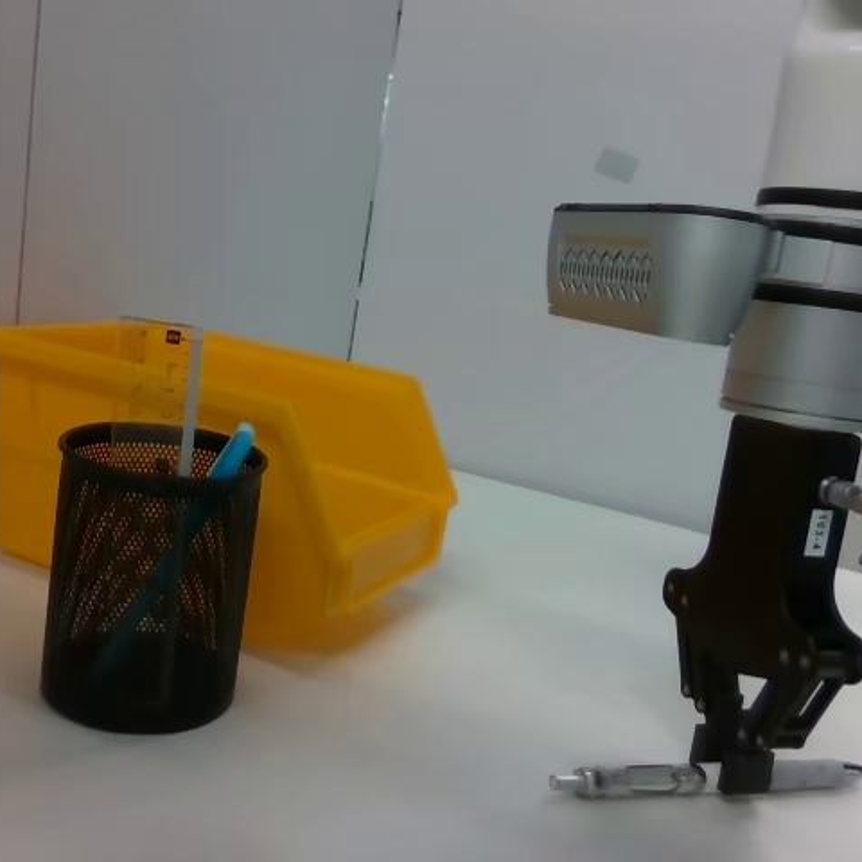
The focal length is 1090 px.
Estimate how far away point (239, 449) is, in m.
0.419
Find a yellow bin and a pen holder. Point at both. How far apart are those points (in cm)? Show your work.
Yellow bin: at (360, 494), depth ~ 60.1 cm
Pen holder: at (153, 543), depth ~ 40.6 cm
Offset in the image plane ~ 8.1 cm
Depth offset = 60.1 - 40.6 = 19.5 cm
Total distance = sqrt(offset in the image plane**2 + depth offset**2) = sqrt(8.1**2 + 19.5**2) = 21.1 cm
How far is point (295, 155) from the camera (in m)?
0.805
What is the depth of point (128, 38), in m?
0.622
